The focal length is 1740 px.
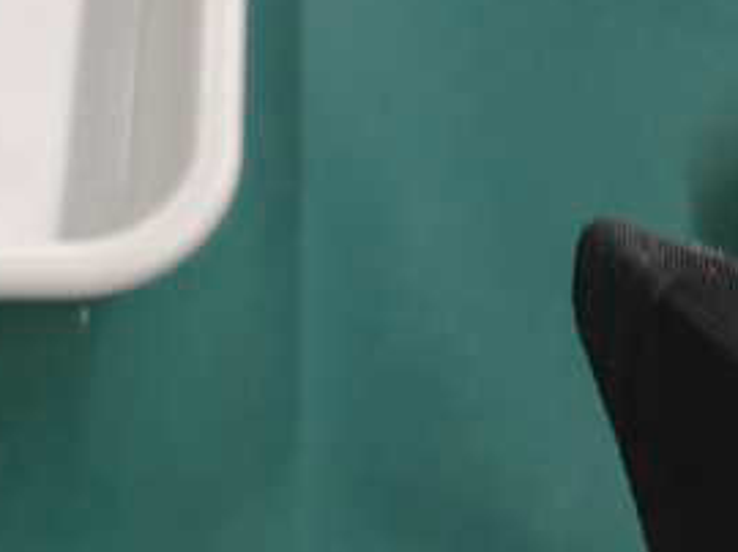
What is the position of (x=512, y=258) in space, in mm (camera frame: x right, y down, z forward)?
(31, -4, 378)

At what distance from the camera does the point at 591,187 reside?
1.272 feet

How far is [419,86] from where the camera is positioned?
0.401 meters

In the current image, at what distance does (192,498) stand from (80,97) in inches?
4.10

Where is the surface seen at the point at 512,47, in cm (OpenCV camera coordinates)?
(3.3, -5.3, 40.8)

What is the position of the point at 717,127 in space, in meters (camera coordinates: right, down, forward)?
(0.078, -0.034, 0.397)

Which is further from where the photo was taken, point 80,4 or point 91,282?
point 80,4

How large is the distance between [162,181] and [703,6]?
141 mm

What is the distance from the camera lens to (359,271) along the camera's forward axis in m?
0.375

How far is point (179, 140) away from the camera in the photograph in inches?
13.98

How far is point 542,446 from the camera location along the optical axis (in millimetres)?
355

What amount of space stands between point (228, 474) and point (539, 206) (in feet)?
0.304

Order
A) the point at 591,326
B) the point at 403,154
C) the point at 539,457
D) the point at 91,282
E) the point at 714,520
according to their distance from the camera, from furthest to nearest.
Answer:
the point at 403,154
the point at 539,457
the point at 91,282
the point at 591,326
the point at 714,520

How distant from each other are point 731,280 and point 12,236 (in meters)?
0.258

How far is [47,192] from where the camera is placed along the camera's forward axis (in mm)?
383

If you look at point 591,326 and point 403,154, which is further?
point 403,154

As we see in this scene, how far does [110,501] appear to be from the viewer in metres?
0.346

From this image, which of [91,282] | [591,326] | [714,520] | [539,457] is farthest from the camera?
[539,457]

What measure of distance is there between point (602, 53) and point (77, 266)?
146 millimetres

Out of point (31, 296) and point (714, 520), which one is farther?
point (31, 296)

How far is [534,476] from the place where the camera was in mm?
351

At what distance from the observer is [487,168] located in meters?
0.390

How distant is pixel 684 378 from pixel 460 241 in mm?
242
